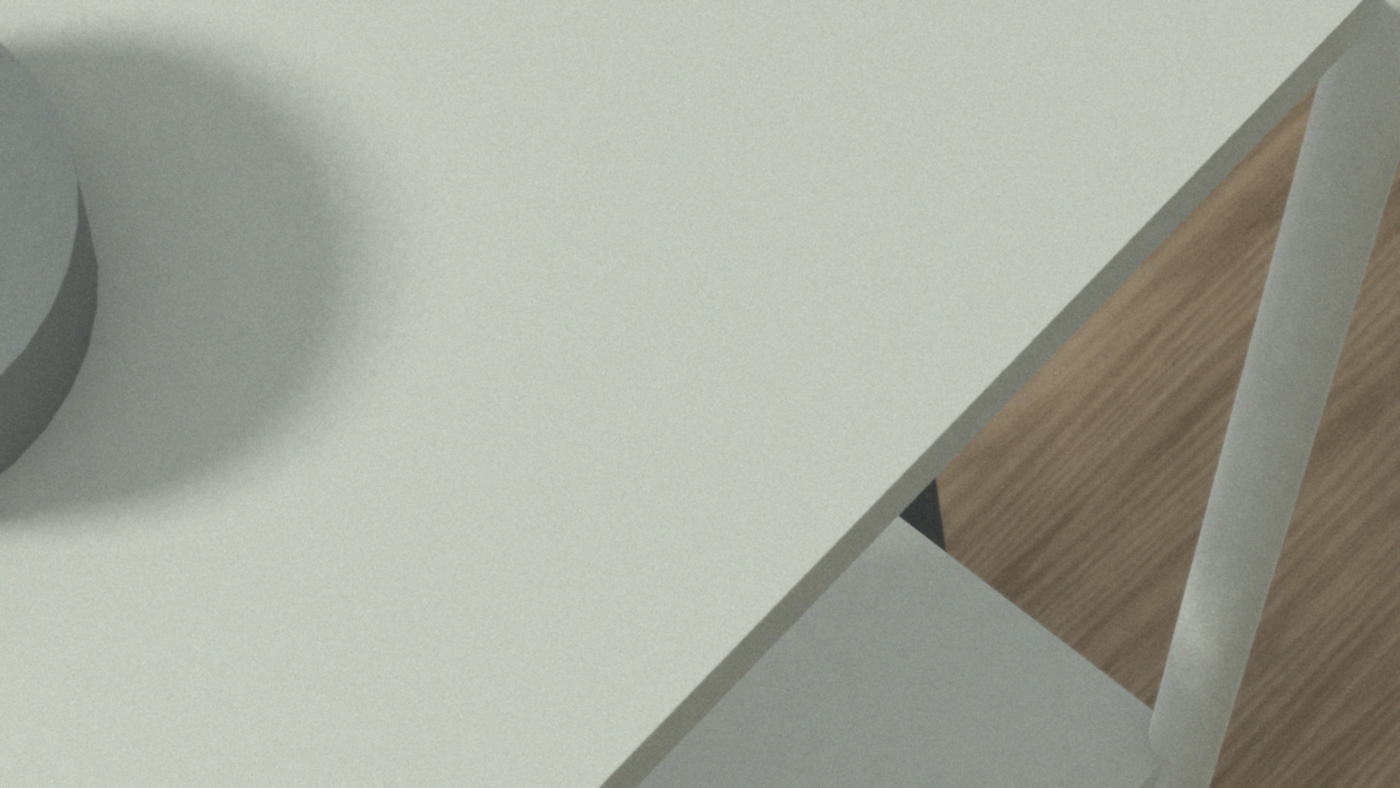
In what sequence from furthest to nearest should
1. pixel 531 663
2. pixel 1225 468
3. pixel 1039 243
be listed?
pixel 1225 468
pixel 1039 243
pixel 531 663

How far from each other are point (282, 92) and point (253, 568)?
2.68 inches

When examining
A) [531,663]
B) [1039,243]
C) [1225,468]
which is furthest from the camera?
[1225,468]

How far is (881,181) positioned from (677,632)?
6.8 cm

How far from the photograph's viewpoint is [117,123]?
19.50 inches

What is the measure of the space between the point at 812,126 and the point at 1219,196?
0.895 metres

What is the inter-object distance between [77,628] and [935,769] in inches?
11.29

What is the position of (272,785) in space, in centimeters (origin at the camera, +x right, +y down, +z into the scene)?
(-4.9, 4.5, 45.0)

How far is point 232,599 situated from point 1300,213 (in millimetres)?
178

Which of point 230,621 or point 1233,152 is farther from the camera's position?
point 1233,152

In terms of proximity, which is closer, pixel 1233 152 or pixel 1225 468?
pixel 1233 152

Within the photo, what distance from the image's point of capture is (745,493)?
1.542 ft

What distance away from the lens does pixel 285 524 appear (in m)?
0.467

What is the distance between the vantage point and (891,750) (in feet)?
2.364

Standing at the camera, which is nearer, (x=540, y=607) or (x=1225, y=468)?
(x=540, y=607)

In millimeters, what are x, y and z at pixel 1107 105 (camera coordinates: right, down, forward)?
(52, -37, 498)

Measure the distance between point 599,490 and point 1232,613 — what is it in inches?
8.68

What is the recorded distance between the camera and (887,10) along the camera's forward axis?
0.505 m

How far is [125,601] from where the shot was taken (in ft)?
1.516

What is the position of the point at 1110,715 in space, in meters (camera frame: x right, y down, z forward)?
(0.076, 0.060, 0.725)

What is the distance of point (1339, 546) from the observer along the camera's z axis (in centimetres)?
130.6

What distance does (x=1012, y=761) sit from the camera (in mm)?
720

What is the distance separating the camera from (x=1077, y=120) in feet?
1.631
